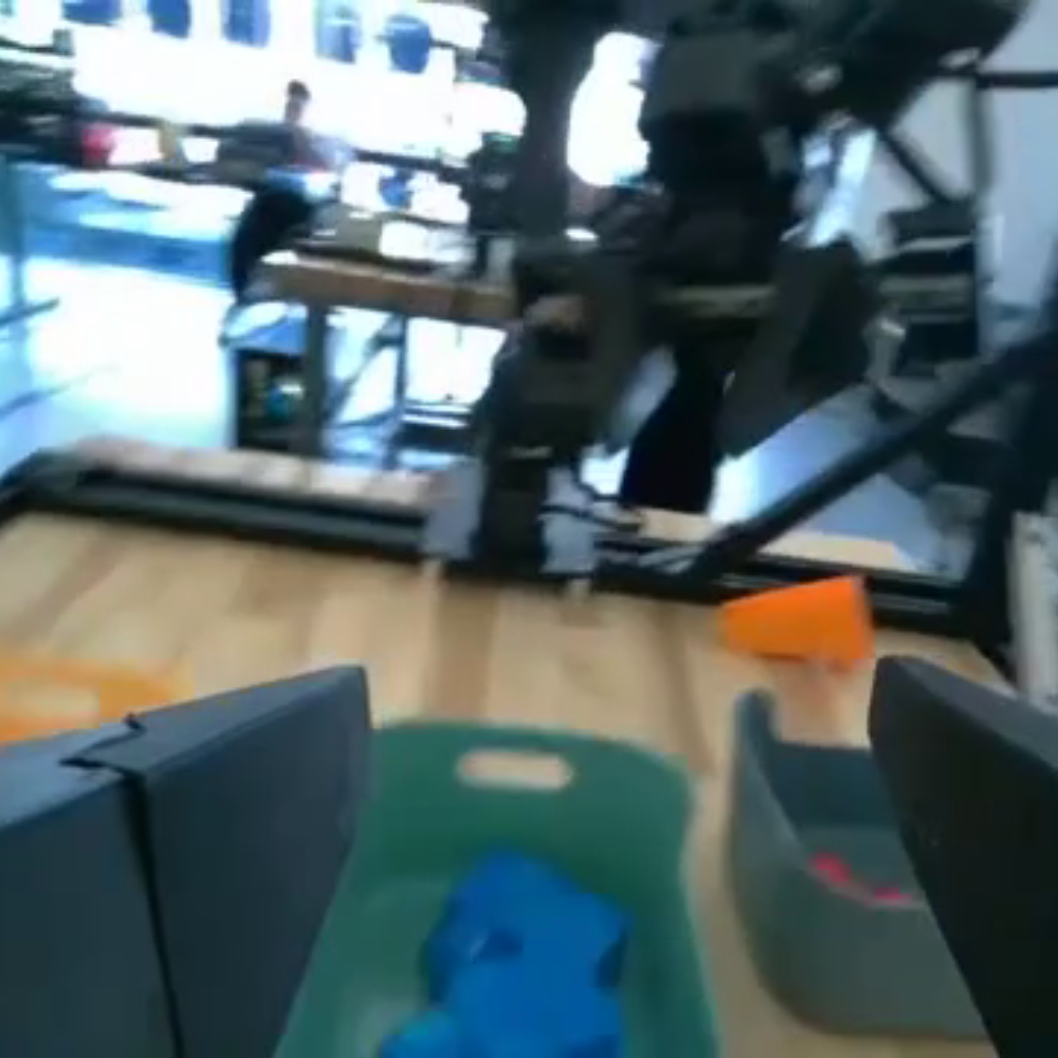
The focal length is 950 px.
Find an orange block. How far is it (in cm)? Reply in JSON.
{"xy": [800, 621], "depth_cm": 65.1}
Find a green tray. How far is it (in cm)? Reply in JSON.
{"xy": [598, 821], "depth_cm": 40.8}
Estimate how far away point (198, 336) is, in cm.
405.2
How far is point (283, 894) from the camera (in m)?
0.080
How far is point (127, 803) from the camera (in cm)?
6.2
